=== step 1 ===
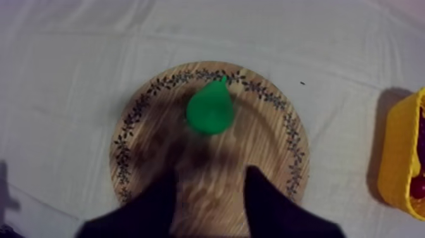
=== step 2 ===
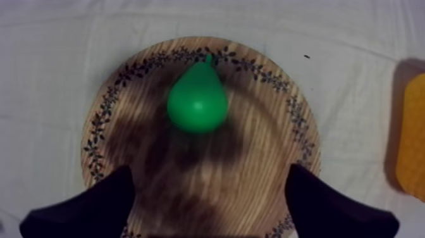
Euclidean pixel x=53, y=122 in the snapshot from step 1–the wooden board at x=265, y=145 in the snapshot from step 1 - 0.367 m
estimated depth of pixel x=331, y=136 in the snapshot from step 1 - 0.379 m
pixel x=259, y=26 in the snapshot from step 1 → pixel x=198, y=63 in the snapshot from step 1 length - 0.127 m
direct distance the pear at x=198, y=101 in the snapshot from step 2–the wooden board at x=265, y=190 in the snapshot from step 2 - 0.146 m
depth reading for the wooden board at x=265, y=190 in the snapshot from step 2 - 0.298 m
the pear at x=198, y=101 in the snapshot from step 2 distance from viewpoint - 0.238 m
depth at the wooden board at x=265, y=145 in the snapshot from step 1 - 0.369 m
